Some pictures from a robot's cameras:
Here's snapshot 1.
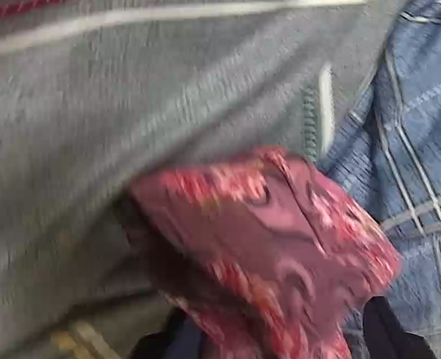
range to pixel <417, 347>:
7 centimetres
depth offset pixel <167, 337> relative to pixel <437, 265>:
-11 centimetres
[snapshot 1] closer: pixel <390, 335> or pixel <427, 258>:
Pixel <390, 335>
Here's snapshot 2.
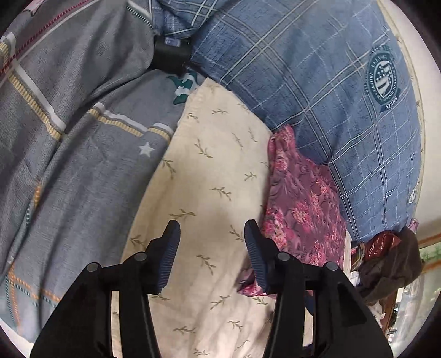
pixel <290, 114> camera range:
28 centimetres
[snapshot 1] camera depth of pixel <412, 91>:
18 centimetres
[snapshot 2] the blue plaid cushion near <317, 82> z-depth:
23 centimetres
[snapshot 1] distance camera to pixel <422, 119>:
18 centimetres
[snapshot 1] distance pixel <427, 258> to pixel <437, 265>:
1 centimetre
